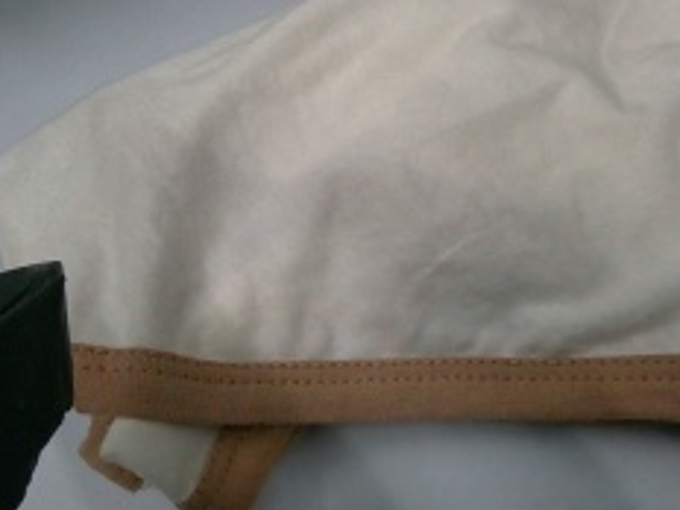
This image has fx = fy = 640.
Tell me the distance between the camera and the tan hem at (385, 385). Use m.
0.128 metres
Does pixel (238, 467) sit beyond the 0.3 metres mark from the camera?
Nope
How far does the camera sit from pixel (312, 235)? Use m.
0.136 metres
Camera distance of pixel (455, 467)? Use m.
0.126 metres
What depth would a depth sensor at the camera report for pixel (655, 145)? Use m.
0.137 metres
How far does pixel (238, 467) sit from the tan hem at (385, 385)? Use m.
0.034 metres
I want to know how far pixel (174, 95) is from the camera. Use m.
0.140 metres
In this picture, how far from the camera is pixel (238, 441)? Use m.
0.129 metres
